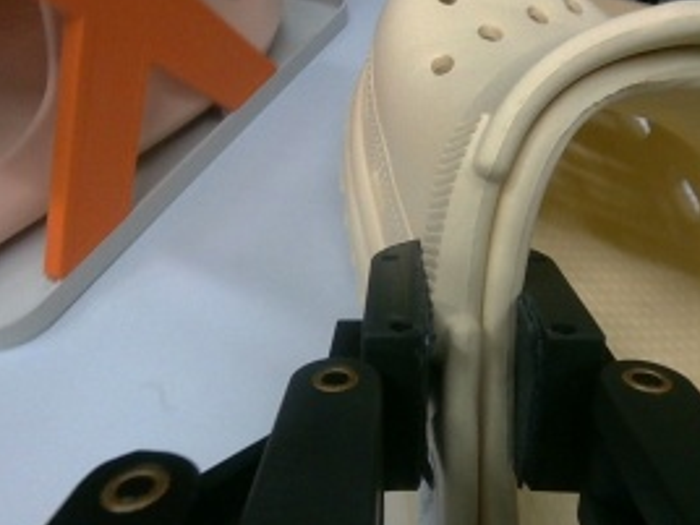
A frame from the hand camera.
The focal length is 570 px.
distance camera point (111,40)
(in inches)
roughly 7.6 inches
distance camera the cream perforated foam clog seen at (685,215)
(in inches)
roughly 6.1 inches
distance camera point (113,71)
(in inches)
roughly 7.8 inches
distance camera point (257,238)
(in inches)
roughly 9.3 inches
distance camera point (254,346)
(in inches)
roughly 8.1 inches
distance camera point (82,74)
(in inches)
roughly 7.4 inches
